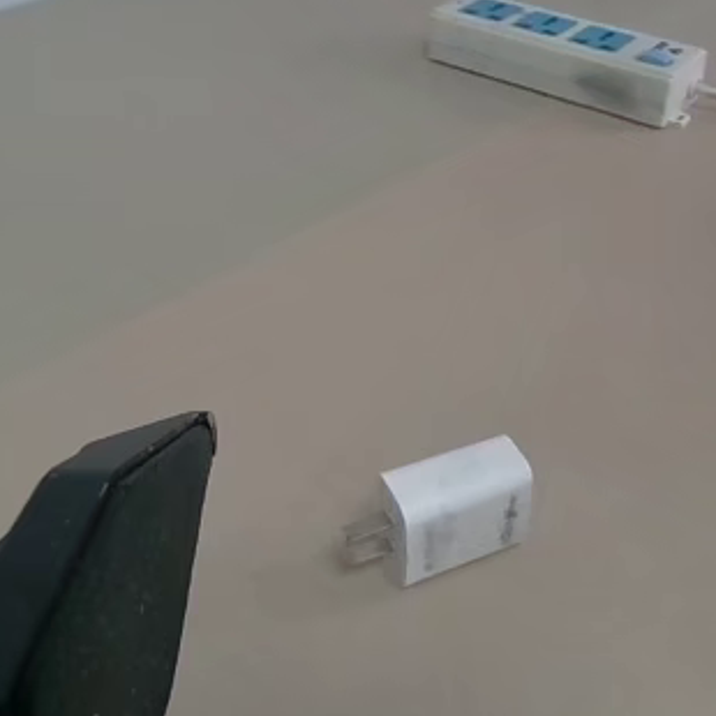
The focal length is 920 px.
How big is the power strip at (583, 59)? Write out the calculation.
Real size ≈ 17.9 cm
Opposite edges: (432, 14), (693, 92)
Size in pixels = √((693 − 432)² + (92 − 14)²) = 272 px
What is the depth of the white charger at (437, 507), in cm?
29.6
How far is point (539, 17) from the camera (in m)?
0.592
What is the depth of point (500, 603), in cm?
28.8
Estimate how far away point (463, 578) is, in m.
0.295
